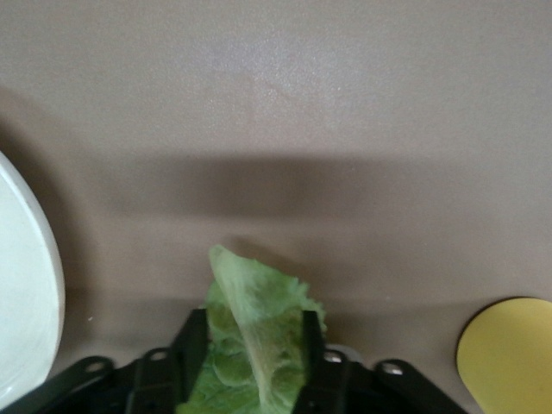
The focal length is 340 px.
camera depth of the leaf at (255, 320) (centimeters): 14.5
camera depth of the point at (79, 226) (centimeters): 16.7
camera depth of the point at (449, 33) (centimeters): 14.4
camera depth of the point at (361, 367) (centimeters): 11.7
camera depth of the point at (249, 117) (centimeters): 15.4
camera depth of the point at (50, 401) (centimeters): 9.4
